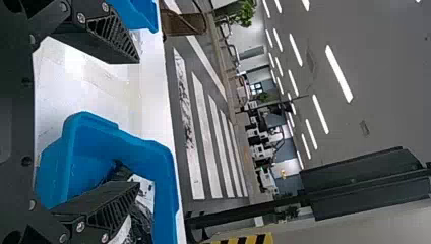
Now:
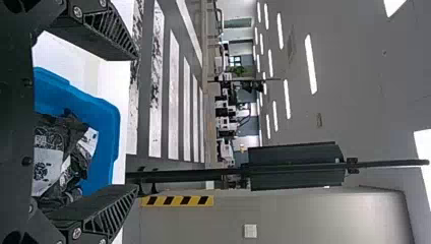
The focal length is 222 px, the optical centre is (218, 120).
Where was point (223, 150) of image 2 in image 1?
[264, 180]
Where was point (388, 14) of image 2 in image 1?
[417, 0]
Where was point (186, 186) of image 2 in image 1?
[237, 226]
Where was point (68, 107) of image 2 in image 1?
[119, 157]
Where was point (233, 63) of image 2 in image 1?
[255, 91]
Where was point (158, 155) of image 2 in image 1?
[201, 196]
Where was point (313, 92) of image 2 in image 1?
[349, 99]
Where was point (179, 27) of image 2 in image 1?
[199, 68]
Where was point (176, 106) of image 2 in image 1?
[210, 143]
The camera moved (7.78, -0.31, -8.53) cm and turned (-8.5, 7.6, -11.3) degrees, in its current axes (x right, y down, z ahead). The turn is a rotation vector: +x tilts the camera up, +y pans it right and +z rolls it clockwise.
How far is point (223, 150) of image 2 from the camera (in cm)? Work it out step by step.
Match in image 1: (264, 180)
Lens distortion: small
Without the rotation = (264, 180) rotated by (8.5, -7.6, 11.3) degrees = (224, 150)
Shift in x = 224 - 223 = 1 px, too small to triangulate
Depth by eye ≈ 892.7 cm
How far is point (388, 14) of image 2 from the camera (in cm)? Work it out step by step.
Match in image 1: (417, 0)
Lens distortion: small
Without the rotation = (417, 0) rotated by (8.5, -7.6, 11.3) degrees = (403, 9)
Shift in x = 403 - 388 = 15 px
Pixels from centre = 403 - 218 = 185 px
Depth = (focal length × move right - pixels from centre × move ahead) / shift = (222 × 7.78 - 185 × (-8.53)) / 15 = (1727.16 - (-1578.05)) / 15 = 3305.21 / 15 = 220.3 cm
